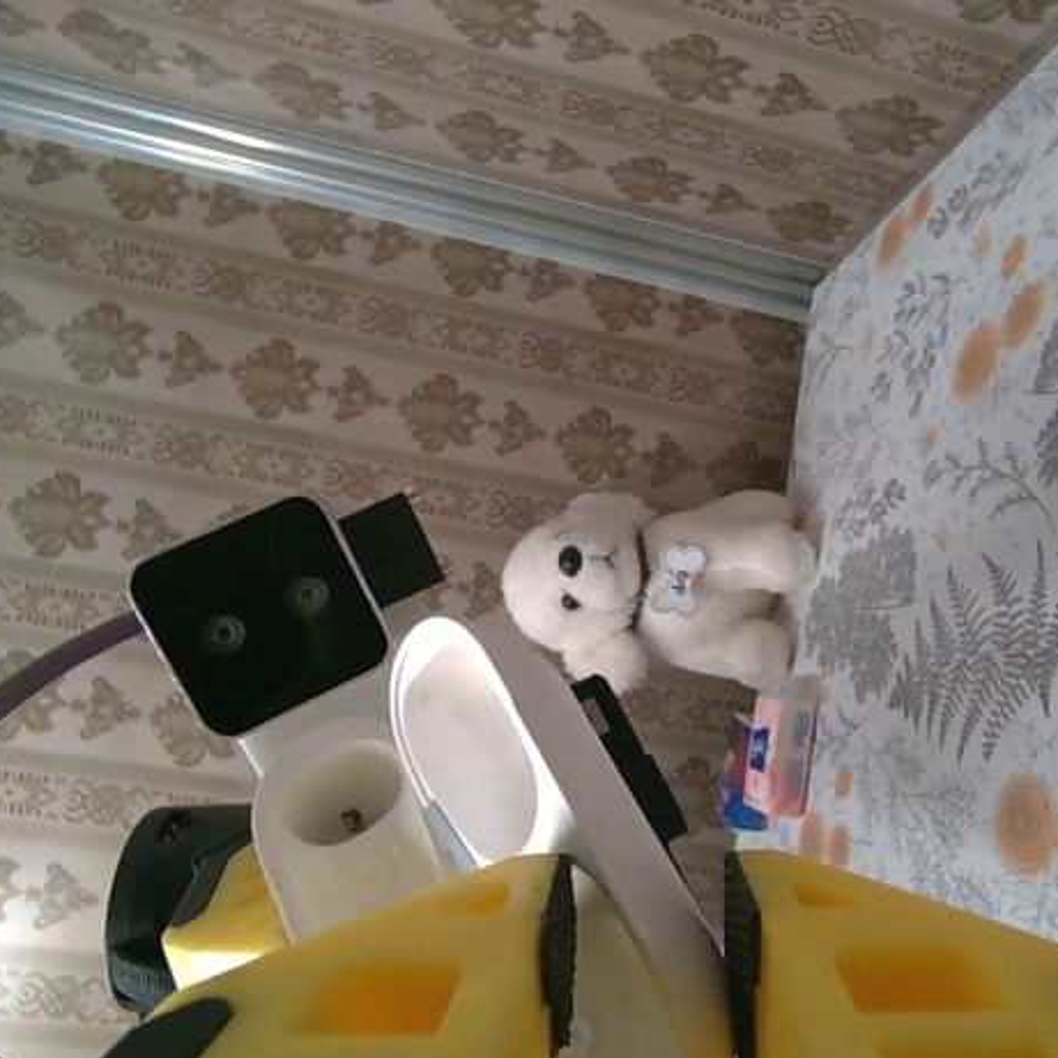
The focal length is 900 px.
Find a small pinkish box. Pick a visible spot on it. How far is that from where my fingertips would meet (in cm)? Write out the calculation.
Where the fingertips would meet: pixel (650, 893), depth: about 9.3 cm
Small pinkish box: pixel (783, 723), depth: about 58.7 cm
Ahead = object depth - fingertip depth = 58.7 - 9.3 = 49.4 cm
Right of the fingertips: about 9.3 cm
Down from the fingertips: about 7.7 cm
Straight-line distance = sqrt(ahead^2 + right^2 + down^2) = sqrt(49.4^2 + 9.3^2 + 7.7^2) = 50.9 cm
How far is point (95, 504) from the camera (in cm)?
70.1
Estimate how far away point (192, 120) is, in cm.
71.3
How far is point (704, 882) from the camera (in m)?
0.762
